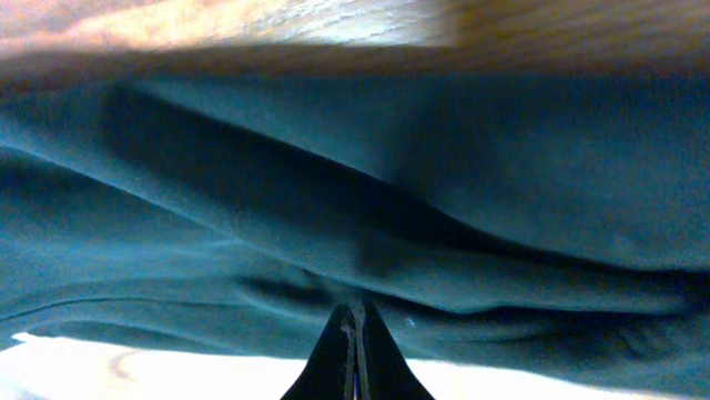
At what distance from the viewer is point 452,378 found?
19.1 cm

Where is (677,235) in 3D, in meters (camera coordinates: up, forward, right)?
(-0.012, 0.114, 0.104)

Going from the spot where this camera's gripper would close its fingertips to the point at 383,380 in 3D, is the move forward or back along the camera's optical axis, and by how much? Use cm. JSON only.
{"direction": "back", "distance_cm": 3.4}

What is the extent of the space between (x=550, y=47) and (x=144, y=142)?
14.3cm

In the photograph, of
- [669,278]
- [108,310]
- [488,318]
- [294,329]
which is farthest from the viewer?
[108,310]

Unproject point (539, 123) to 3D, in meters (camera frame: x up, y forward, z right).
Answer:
(0.022, 0.106, 0.056)

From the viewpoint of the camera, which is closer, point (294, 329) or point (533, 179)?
point (533, 179)

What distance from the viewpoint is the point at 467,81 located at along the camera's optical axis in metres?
0.106

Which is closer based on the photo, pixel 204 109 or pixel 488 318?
pixel 204 109

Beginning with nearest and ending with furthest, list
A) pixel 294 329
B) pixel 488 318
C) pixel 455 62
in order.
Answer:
pixel 455 62 → pixel 488 318 → pixel 294 329

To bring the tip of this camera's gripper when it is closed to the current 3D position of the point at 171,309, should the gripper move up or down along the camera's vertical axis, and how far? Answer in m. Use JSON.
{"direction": "down", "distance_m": 0.031}

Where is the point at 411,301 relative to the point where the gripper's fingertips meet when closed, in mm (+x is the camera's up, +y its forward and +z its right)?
(-12, 70, 27)

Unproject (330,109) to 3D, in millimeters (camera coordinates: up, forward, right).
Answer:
(30, 121, -7)

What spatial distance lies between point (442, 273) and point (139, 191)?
0.419 feet

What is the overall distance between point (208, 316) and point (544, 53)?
207 millimetres

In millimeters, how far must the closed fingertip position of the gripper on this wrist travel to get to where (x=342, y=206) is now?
55

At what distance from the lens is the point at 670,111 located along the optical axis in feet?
0.315

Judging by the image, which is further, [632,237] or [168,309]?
[168,309]

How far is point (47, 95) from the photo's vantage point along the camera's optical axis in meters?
0.146

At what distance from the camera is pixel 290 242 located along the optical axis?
14.5cm

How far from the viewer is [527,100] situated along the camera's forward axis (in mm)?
104

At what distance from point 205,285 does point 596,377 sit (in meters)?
0.191

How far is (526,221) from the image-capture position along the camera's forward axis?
0.413 ft

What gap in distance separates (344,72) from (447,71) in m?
0.032

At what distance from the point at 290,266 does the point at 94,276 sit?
0.127 meters

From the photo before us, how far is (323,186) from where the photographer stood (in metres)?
0.138

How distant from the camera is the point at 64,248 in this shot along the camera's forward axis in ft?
0.612
